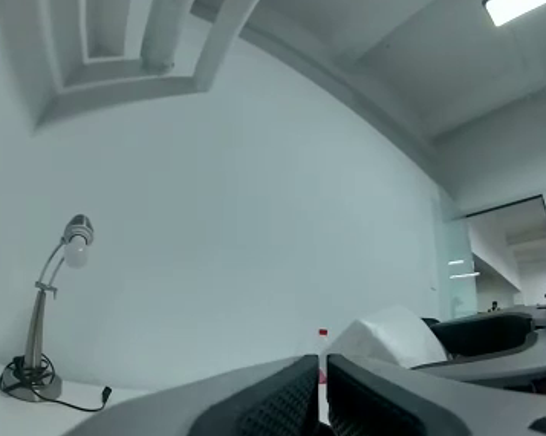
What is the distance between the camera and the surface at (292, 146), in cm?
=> around 112.7 cm
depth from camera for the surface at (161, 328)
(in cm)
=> around 64.4 cm
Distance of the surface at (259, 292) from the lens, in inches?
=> around 32.4 in
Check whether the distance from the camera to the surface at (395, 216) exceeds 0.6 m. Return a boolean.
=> true
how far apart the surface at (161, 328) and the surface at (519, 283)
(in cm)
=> around 756.8 cm
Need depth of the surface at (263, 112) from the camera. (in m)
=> around 1.103 m
